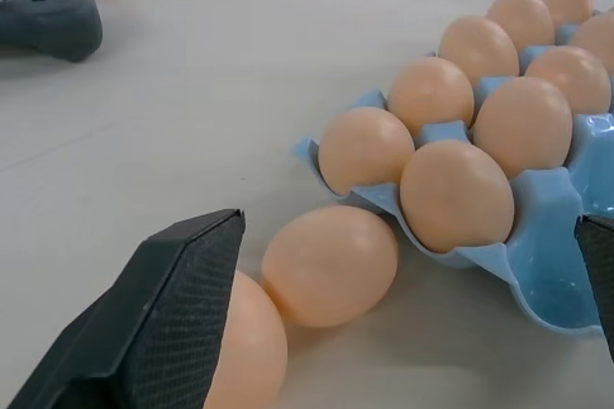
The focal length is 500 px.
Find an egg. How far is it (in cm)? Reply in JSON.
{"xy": [456, 198], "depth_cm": 16.7}
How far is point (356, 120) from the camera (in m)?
0.202
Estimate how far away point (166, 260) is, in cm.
7.0
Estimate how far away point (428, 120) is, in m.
0.223
